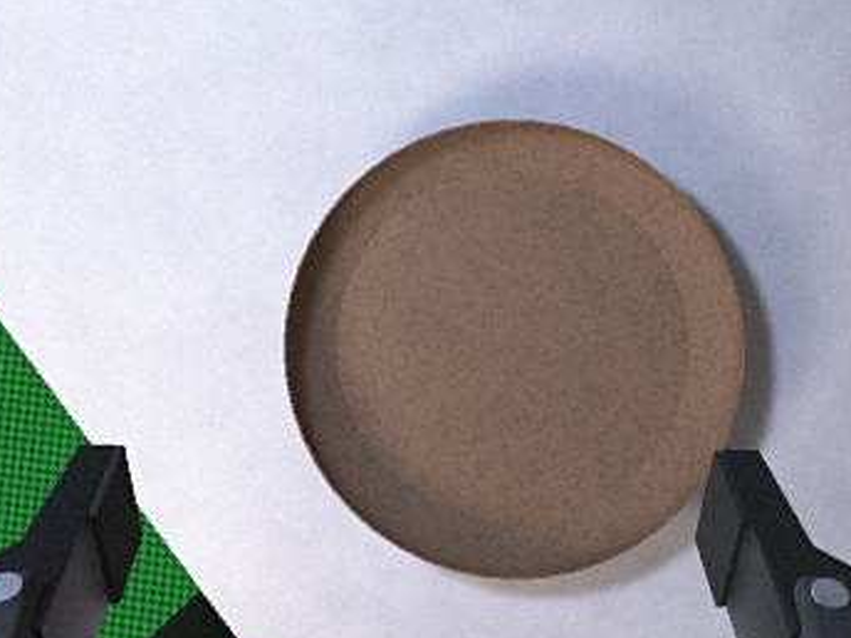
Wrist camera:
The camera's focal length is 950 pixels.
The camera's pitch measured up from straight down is 7°.
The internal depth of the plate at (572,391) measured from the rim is 0.9 inches.
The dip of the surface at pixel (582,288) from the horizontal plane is 0°.
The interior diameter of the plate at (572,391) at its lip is 8.5 inches.
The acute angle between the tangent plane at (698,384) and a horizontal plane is 26°.
